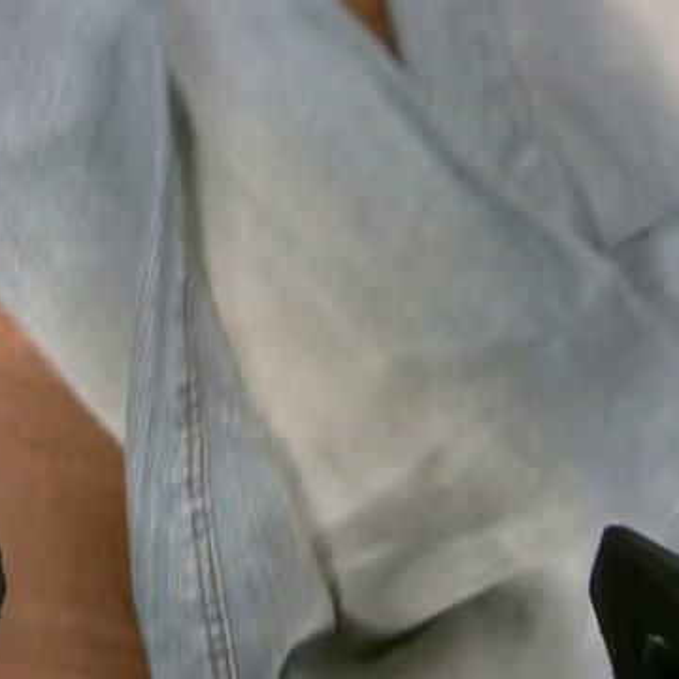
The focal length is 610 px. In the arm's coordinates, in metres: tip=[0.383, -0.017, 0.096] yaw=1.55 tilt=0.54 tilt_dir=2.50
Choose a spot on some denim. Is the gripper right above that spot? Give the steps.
Denim: pixel (459, 302)
Going straight down, the gripper lands at: (190, 438)
Gap right in the image ≈ 0.100 m
Gap up in the image ≈ 0.045 m
Image right, in the arm's axes = (cos(yaw), sin(yaw)) = (cos(1.55), sin(1.55)) = (0.021, 1.000)
Image up, in the arm's axes = (-sin(yaw), cos(yaw)) = (-1.000, 0.021)
Move = gap right · image right + gap up · image up = 0.100 · (0.021, 1.000) + 0.045 · (-1.000, 0.021) = (-0.043, 0.101) m
Target = tip + move = (0.383, -0.017) + (-0.043, 0.101) = (0.340, 0.084) m
Distance to move = √((-0.043)² + 0.101²) = 0.110 m
Lined up (within 0.02 m)? 0.110 ≥ 0.02, so no
